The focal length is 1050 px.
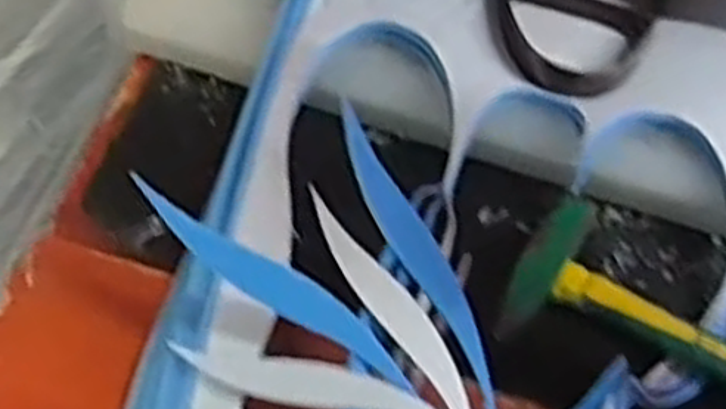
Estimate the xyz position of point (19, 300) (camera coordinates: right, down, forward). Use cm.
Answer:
(-18.4, 5.2, 56.8)

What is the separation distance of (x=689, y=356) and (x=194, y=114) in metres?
0.314

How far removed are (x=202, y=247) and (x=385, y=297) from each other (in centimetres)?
9.0

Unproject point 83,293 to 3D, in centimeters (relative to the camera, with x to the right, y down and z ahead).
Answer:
(-15.0, 4.8, 56.9)

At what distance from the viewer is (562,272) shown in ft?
1.879

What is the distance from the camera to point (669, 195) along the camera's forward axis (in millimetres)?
594

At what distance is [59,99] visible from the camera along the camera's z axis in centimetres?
66.4

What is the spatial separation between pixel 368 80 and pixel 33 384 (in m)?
0.247

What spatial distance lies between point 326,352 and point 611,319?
0.166 meters

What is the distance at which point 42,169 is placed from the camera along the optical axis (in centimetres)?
67.8

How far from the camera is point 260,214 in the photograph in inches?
22.25

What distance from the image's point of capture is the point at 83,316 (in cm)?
56.3

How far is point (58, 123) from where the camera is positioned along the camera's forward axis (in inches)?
26.40

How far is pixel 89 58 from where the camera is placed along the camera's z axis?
0.655 metres

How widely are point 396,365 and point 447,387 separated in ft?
0.086

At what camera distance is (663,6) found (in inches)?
23.71

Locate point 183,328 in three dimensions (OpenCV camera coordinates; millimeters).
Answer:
(-91, 63, 532)
